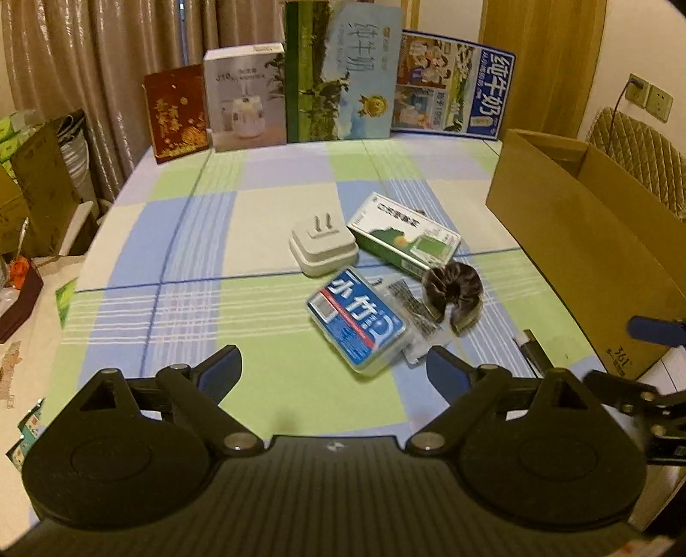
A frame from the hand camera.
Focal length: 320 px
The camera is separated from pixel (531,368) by 25.0 cm.
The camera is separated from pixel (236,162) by 49.4 cm.
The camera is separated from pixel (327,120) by 52.8 cm.
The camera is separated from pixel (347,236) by 33.0 cm.
